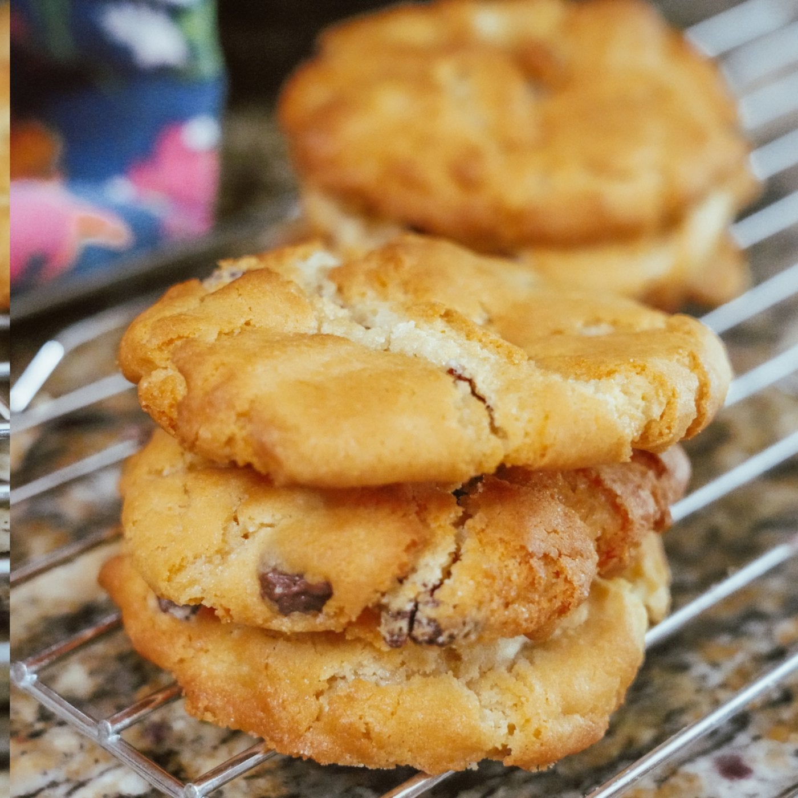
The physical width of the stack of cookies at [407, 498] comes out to 7.5cm.
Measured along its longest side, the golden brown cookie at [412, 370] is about 8.1cm.
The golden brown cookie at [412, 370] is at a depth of 21.4cm.
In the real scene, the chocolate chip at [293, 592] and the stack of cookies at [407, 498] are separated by 2.0cm, point to point.
